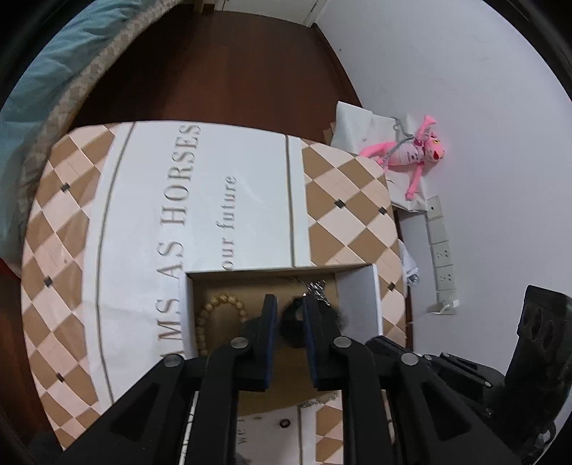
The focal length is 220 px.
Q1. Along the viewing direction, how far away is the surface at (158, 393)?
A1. ~4.8 centimeters.

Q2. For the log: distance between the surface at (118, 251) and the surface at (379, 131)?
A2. ~94.4 centimeters.

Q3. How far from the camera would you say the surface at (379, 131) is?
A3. ~77.1 centimeters.

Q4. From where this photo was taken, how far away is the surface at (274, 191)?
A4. ~26.9 centimeters.

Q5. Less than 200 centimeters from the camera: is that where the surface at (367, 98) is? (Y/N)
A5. Y.

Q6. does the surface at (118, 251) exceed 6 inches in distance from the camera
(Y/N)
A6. Y.

